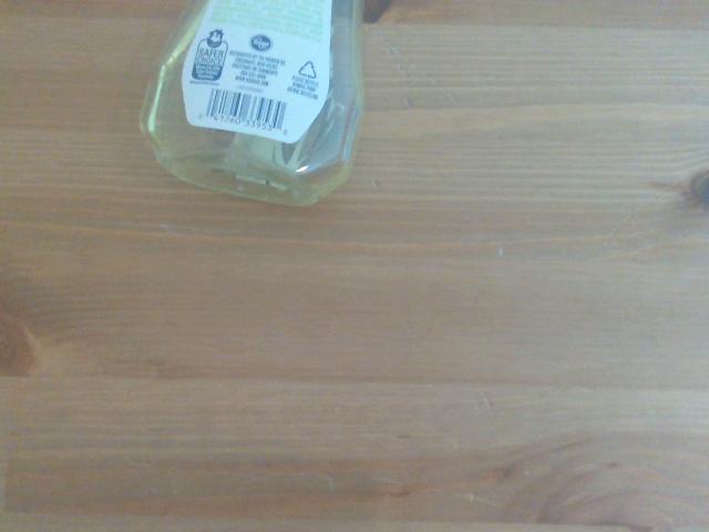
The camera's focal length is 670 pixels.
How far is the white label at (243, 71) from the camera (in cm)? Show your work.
True size ~ 5.9 cm
Endpoints: (183, 71), (329, 71)
Apparent size = 329 - 183 = 146 px
Distance from the camera = focal length * true size / apparent size = 670 * 5.9 / 146 = 27.1 cm
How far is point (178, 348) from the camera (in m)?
0.290
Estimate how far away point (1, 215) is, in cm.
30.2
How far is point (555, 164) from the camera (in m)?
0.308
